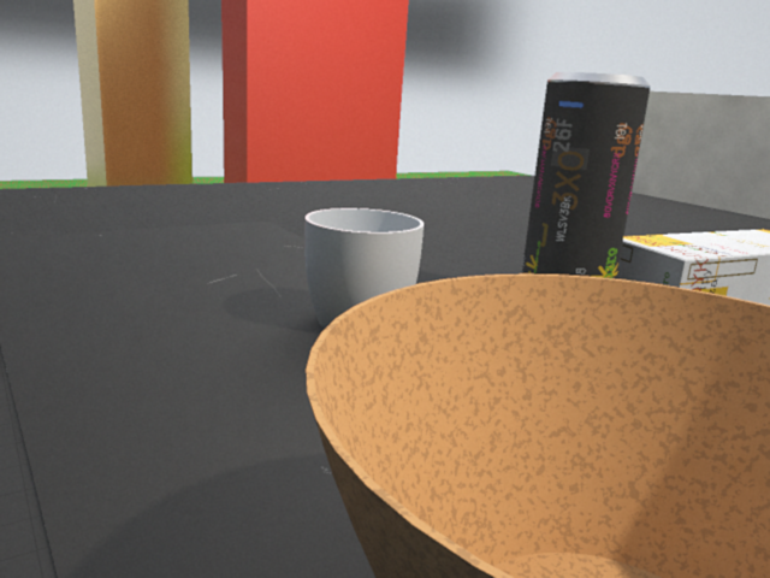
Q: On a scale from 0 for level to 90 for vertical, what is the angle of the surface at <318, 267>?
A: 86°
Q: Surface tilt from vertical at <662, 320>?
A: 17°
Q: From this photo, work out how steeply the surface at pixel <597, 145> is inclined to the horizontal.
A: 90°
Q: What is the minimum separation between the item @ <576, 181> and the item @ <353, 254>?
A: 6.9 centimetres
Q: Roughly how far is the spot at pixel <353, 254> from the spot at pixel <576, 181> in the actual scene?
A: 12.6 centimetres
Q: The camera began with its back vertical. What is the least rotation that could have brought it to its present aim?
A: 17°
